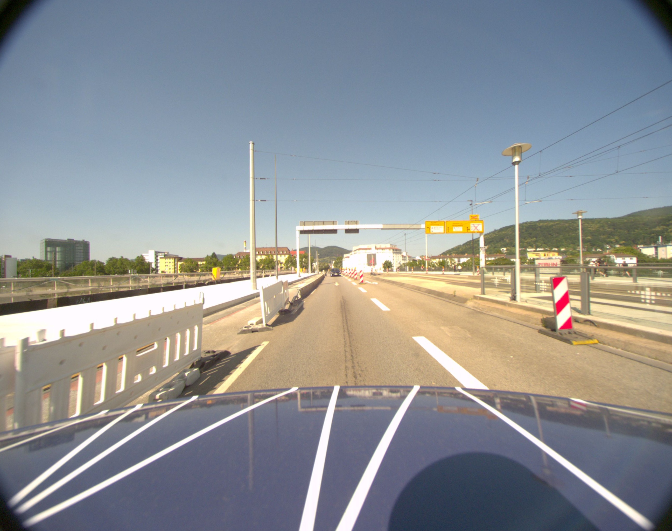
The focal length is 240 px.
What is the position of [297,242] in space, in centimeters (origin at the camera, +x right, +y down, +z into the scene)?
(-601, -384, 3584)

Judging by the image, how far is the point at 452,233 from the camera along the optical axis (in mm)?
36204

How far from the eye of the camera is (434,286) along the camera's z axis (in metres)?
15.2

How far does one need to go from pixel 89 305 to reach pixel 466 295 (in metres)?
16.6

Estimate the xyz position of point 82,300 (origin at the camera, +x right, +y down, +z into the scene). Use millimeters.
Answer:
(-10715, 1377, 9917)

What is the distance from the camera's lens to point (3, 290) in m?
7.58

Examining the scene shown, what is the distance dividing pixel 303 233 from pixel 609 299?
107ft

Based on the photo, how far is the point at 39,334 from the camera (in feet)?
18.7

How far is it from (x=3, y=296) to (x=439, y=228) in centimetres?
3945

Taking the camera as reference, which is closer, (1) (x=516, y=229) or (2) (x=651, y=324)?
(2) (x=651, y=324)

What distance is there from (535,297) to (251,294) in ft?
43.3

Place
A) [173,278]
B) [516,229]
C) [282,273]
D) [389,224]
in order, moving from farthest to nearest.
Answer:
1. [282,273]
2. [389,224]
3. [173,278]
4. [516,229]

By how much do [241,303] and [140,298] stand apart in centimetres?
534

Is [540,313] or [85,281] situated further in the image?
[85,281]

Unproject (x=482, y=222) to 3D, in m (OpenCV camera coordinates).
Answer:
(22.30, -6.98, 36.24)

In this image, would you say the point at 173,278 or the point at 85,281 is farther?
the point at 173,278

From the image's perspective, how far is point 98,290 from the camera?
1059 centimetres

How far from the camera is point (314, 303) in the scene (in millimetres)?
10811

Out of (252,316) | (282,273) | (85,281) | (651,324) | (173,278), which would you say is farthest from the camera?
(282,273)

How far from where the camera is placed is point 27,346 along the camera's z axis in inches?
192

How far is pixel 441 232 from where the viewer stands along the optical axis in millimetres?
36071

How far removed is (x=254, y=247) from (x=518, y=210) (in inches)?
533

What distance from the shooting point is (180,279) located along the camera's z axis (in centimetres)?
1614
